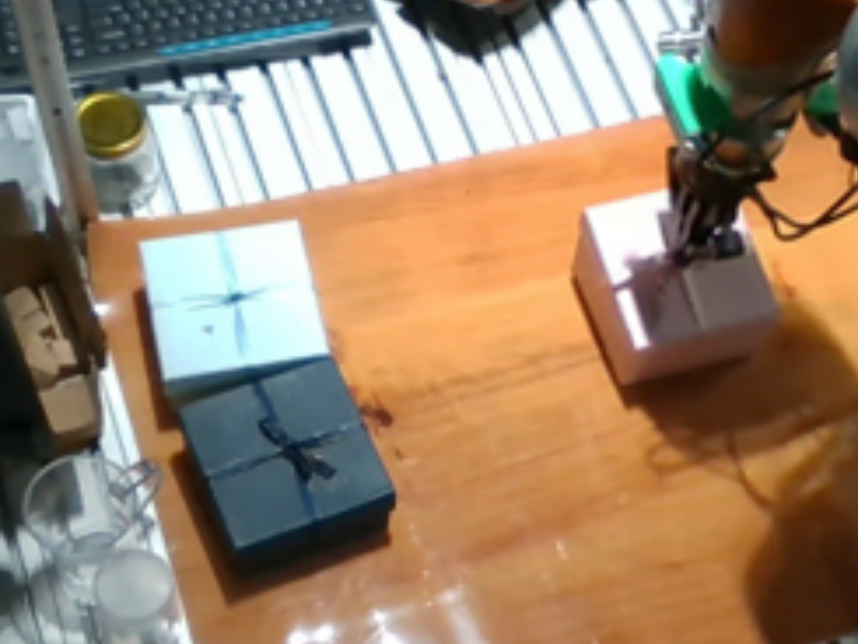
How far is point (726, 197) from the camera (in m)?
1.36
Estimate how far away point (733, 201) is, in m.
1.36
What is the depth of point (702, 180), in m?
1.35
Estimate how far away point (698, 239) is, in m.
1.44
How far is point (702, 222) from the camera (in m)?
1.41
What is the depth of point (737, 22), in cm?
116.9
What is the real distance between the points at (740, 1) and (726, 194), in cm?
23.2
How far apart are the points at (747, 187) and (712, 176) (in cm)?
3.4
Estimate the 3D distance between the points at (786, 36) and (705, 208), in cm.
25.8
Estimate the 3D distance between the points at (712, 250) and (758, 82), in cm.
21.7
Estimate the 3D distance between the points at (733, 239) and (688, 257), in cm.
9.3
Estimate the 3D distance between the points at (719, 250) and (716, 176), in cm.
7.5
